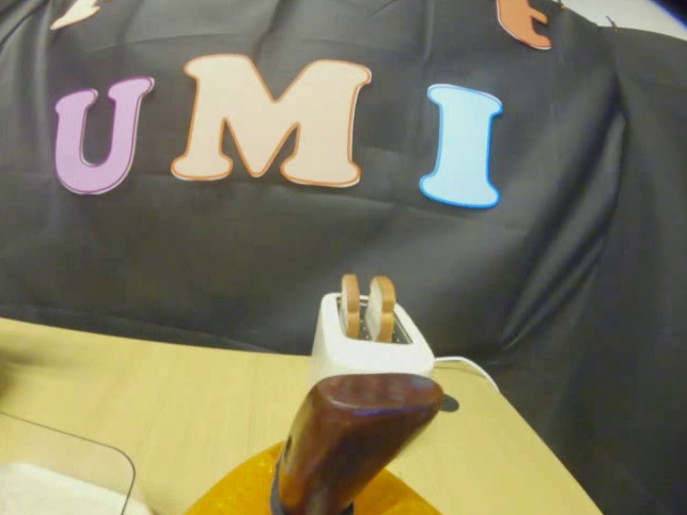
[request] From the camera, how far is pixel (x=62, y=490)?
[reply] 6.5 in.
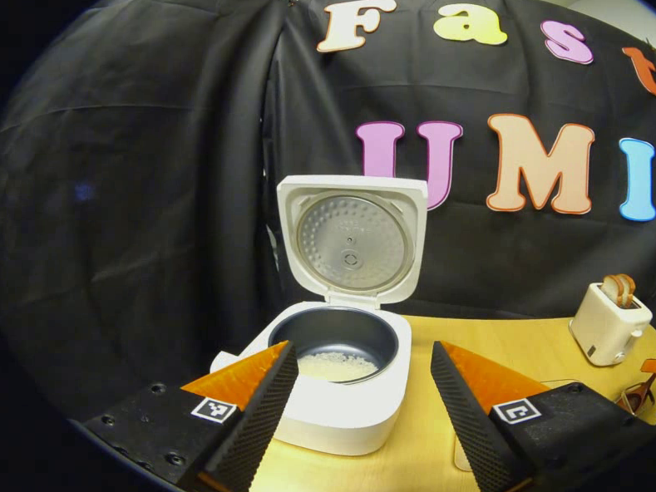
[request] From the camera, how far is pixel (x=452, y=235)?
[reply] 26.3 in.
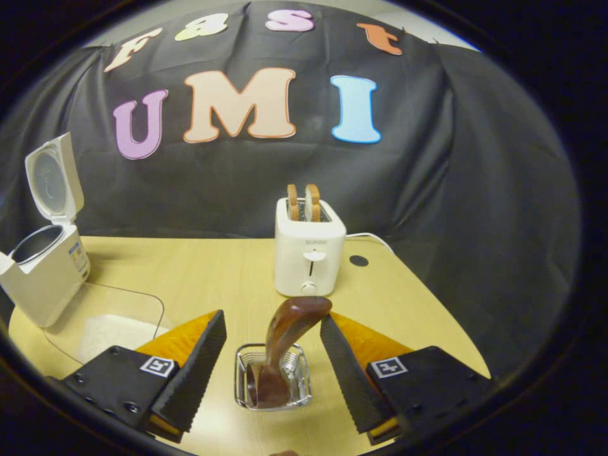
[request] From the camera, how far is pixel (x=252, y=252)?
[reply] 20.8 in.
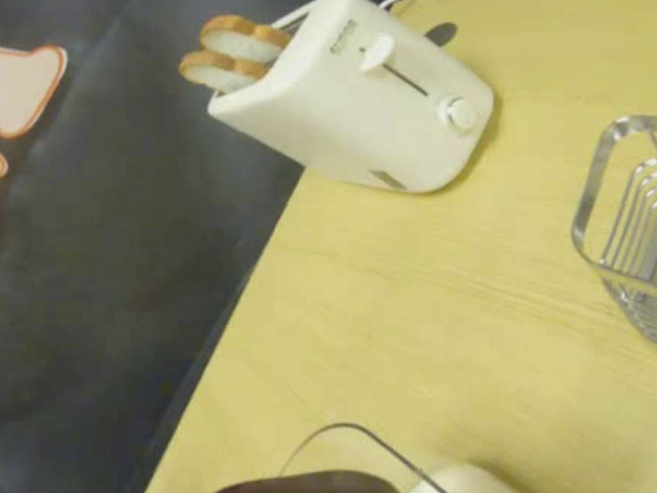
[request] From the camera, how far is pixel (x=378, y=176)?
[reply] 16.5 in.
